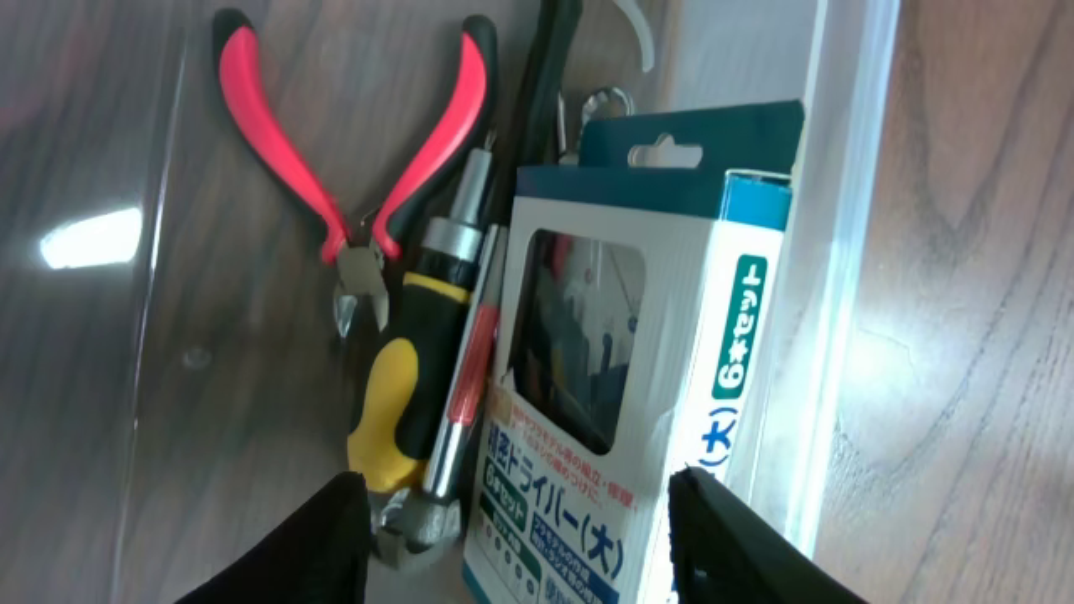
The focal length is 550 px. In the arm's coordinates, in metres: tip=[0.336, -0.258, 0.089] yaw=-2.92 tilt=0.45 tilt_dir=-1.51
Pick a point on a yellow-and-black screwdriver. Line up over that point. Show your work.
Yellow-and-black screwdriver: pixel (408, 380)
Spot straight below the gripper: (517, 396)
Offset right in the picture ≈ -0.031 m
Offset up in the picture ≈ 0.012 m
Picture right, in the arm's axes = (cos(yaw), sin(yaw)) = (cos(-2.92), sin(-2.92)) = (-0.976, -0.220)
Picture up, in the arm's axes = (-sin(yaw), cos(yaw)) = (0.220, -0.976)
Move = offset right × picture right + offset up × picture up = -0.031 × (-0.976, -0.220) + 0.012 × (0.220, -0.976) = (0.033, -0.005) m
Target = tip + move = (0.336, -0.258) + (0.033, -0.005) = (0.369, -0.263) m
Length of the move = √(0.033² + (-0.005)²) = 0.033 m
Lined up already (within 0.02 m)? 0.033 ≥ 0.02, so no
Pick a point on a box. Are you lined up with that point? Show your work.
Box: pixel (621, 428)
Spot straight below the gripper: (517, 396)
Offset right in the picture ≈ 0.018 m
Offset up in the picture ≈ 0.008 m, ignoring height (the point only appears below the landing spot because of the viewpoint)
Picture right, in the arm's axes = (cos(yaw), sin(yaw)) = (cos(-2.92), sin(-2.92)) = (-0.976, -0.220)
Picture up, in the arm's axes = (-sin(yaw), cos(yaw)) = (0.220, -0.976)
Move = offset right × picture right + offset up × picture up = 0.018 × (-0.976, -0.220) + 0.008 × (0.220, -0.976) = (-0.016, -0.012) m
Target = tip + move = (0.336, -0.258) + (-0.016, -0.012) = (0.320, -0.270) m
Length of the move = √((-0.016)² + (-0.012)²) = 0.02000 m
Lined up (within 0.02 m)? 0.02000 ≥ 0.02, so no
